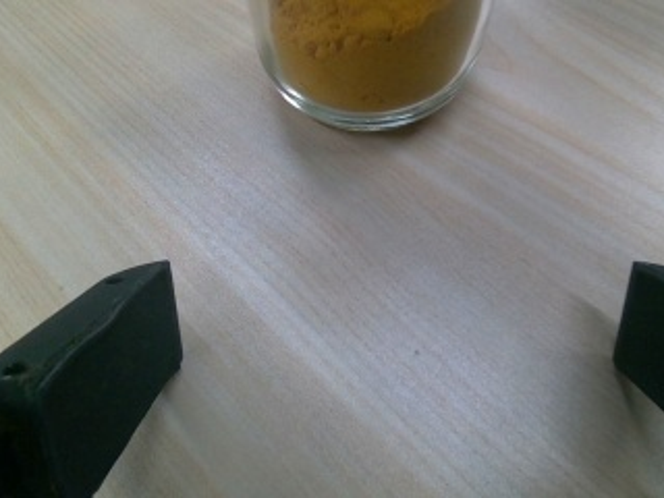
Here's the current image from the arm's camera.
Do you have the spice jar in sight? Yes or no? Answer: yes
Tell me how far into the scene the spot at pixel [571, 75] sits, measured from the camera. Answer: 4.1 inches
